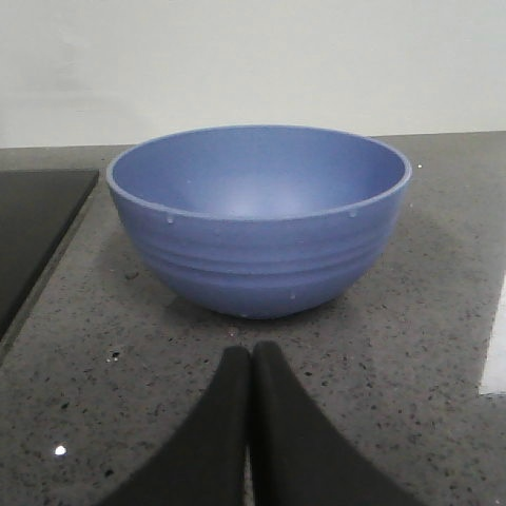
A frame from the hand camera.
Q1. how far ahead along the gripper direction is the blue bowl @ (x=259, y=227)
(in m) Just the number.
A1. 0.086

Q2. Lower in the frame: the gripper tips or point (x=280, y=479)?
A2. point (x=280, y=479)

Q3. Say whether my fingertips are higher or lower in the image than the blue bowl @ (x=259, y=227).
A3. lower

